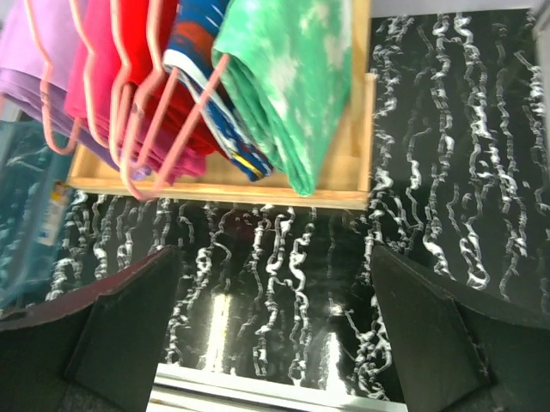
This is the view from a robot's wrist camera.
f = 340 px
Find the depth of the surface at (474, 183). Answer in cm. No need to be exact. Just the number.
55
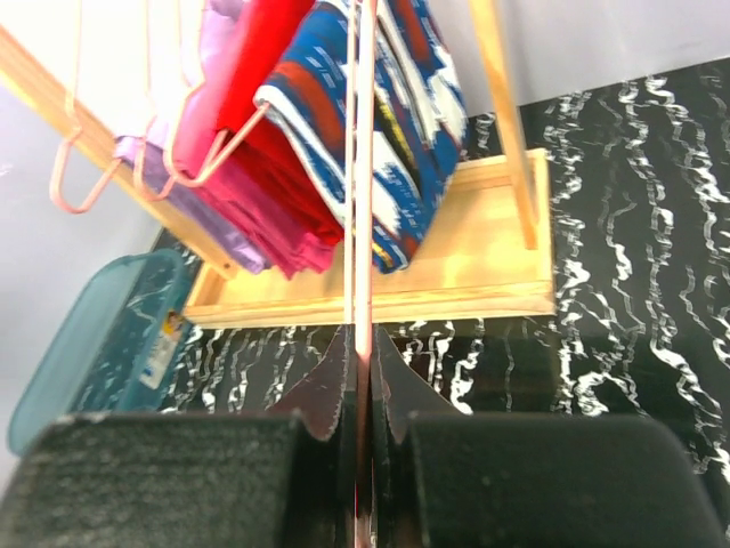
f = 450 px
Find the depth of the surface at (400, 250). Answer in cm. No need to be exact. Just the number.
49
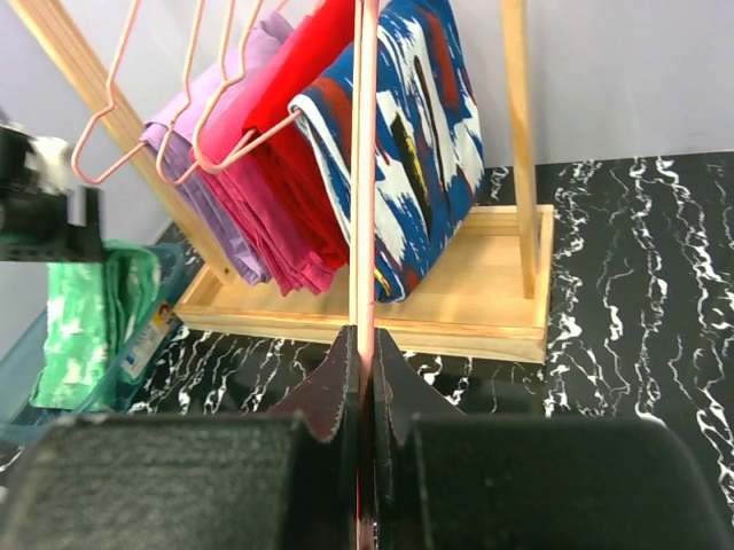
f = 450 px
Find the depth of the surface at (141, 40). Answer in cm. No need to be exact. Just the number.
83
